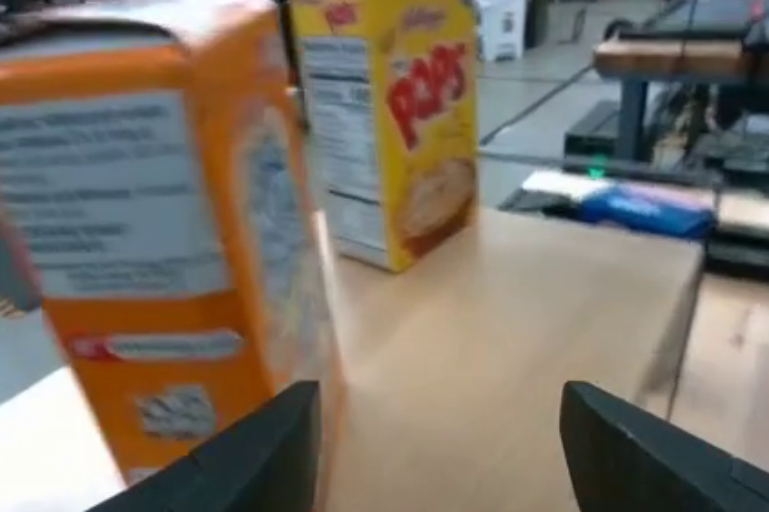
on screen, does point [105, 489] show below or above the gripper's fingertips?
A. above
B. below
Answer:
B
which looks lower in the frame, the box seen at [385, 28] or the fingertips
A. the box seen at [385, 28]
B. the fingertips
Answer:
B
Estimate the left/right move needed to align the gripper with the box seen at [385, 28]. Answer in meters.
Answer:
left: 0.014 m
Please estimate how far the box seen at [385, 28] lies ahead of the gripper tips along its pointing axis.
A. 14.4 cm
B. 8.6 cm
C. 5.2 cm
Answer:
A
